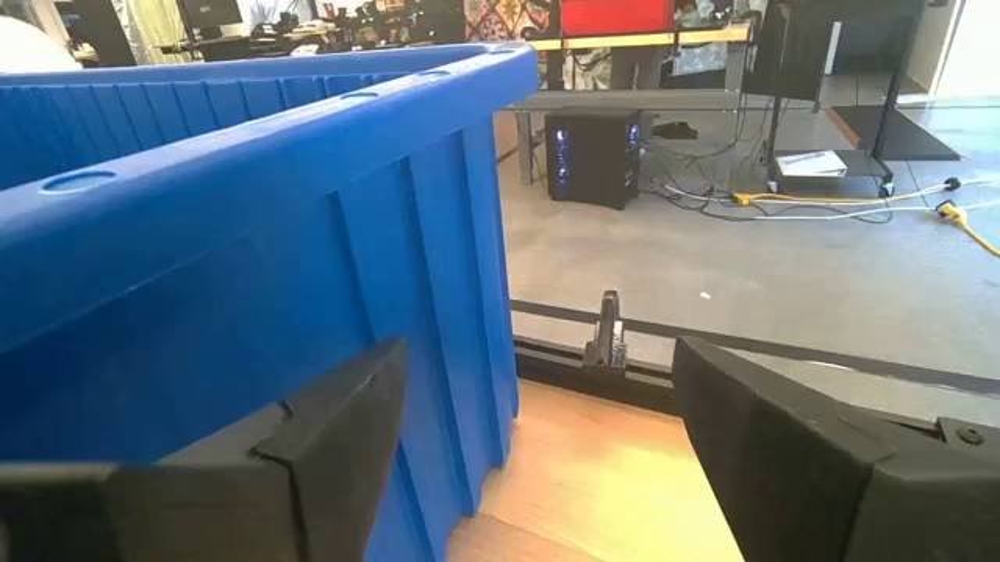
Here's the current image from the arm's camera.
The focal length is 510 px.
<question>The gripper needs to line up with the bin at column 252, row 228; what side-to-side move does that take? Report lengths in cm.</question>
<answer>5.2cm left.</answer>
